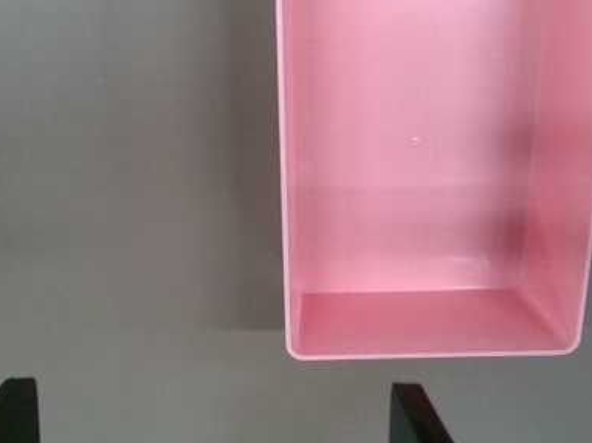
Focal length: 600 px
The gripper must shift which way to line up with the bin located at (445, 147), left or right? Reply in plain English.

Relative to my fingers, the bin located at (445, 147) is on my right.

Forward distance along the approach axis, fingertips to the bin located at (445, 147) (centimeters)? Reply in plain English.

The along-axis distance from the fingertips to the bin located at (445, 147) works out to 39.0 centimeters.

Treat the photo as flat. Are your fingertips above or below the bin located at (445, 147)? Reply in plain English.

In the photo, the fingertips are below the bin located at (445, 147).

